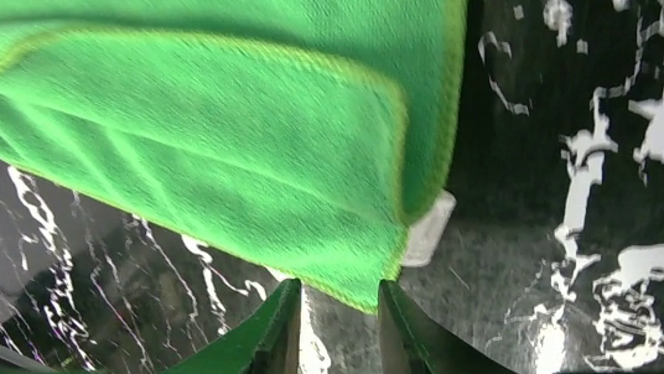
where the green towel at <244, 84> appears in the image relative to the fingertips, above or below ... above
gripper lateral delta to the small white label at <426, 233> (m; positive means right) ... 0.030
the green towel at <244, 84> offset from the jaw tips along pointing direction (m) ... 0.054
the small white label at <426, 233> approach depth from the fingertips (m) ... 0.024
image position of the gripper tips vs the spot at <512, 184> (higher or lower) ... lower
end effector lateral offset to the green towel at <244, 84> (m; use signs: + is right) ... -0.030
